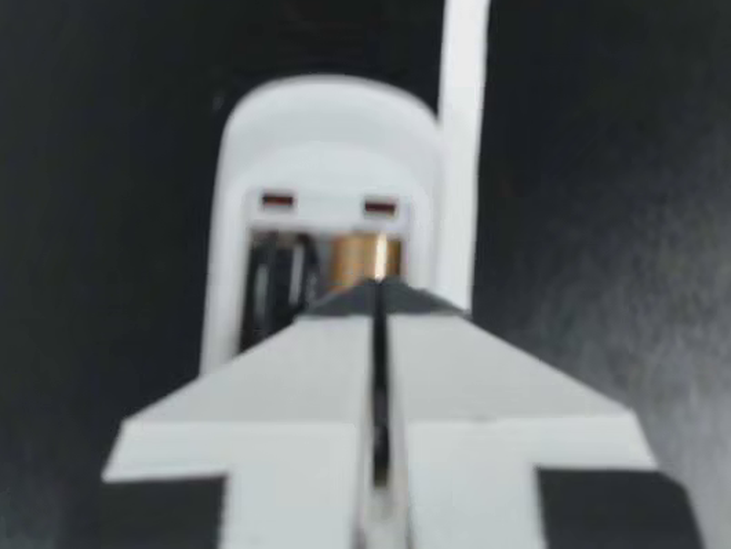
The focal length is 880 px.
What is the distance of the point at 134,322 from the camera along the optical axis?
20.0 cm

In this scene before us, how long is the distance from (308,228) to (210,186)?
0.037 m

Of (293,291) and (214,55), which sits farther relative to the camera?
(214,55)

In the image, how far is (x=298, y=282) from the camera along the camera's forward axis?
6.90 inches

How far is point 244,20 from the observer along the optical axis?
0.208 metres

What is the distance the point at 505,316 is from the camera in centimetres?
20.0

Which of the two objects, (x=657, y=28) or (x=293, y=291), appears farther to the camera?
(x=657, y=28)

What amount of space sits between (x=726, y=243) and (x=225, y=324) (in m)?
0.116

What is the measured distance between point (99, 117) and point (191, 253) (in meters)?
0.039

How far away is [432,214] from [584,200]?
0.145 feet

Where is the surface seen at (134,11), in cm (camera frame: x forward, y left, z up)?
(20.8, 5.4, 6.2)

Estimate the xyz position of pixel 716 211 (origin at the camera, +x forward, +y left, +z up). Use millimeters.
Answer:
(203, -82, 15)

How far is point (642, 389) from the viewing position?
0.649 ft

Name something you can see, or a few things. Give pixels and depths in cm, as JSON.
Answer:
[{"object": "remote controller", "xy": [324, 140], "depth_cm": 17.8}]

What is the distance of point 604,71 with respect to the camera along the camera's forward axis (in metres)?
0.207

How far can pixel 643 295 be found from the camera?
0.658ft

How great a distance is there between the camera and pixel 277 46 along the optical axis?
0.681 feet
